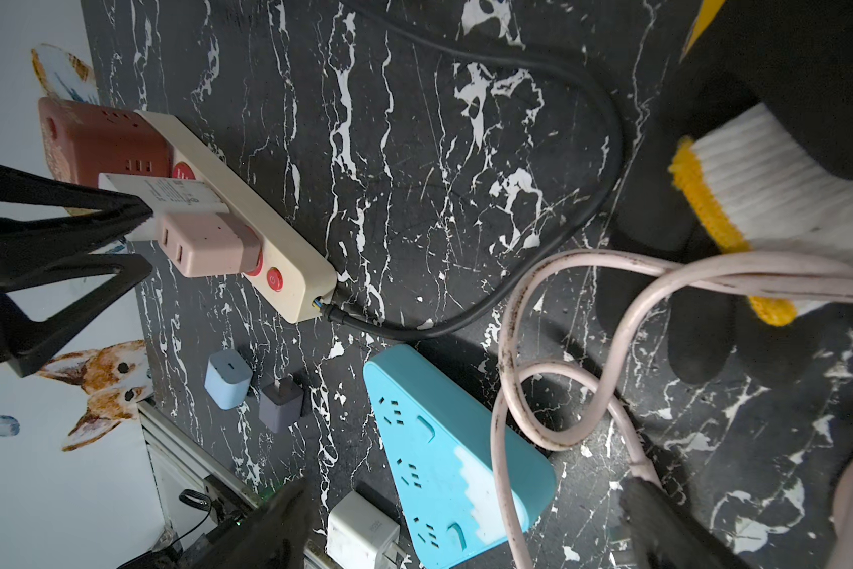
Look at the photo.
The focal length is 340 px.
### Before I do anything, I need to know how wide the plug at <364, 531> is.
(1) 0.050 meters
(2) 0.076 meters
2

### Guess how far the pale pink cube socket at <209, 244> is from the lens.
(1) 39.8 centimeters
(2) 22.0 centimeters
2

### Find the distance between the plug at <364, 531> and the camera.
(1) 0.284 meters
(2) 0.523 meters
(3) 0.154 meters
1

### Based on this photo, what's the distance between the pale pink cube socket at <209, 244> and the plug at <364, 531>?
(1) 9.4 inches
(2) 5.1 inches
1

